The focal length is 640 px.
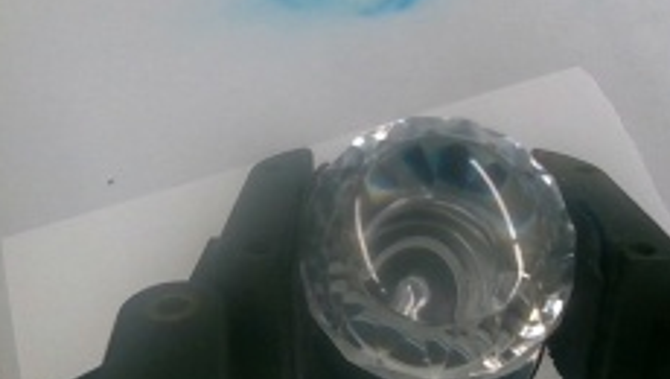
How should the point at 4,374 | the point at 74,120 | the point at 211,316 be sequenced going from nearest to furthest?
the point at 211,316
the point at 4,374
the point at 74,120

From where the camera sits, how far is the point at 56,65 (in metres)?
0.16

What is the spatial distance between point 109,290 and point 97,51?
0.06 meters

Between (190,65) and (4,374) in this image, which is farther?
(190,65)

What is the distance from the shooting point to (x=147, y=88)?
0.522 ft

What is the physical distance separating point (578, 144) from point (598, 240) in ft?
0.25

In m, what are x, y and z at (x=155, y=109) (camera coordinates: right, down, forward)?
(-0.043, -0.020, 0.157)

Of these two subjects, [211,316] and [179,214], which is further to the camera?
[179,214]

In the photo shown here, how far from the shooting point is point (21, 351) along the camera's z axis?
0.14 m

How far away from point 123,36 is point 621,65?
12.7 cm

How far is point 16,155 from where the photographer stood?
0.15m

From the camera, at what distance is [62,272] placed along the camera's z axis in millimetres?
143

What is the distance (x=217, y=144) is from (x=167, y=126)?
0.01m

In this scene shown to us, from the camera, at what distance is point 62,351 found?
0.451ft

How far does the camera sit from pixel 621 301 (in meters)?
0.07

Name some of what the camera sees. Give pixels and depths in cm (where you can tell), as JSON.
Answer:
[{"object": "white paper sheet", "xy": [132, 243], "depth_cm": 14.5}, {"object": "stamp", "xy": [432, 246]}]

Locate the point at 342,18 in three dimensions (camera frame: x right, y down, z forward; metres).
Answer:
(0.002, -0.044, 0.164)

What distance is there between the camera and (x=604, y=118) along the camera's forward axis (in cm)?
15.2
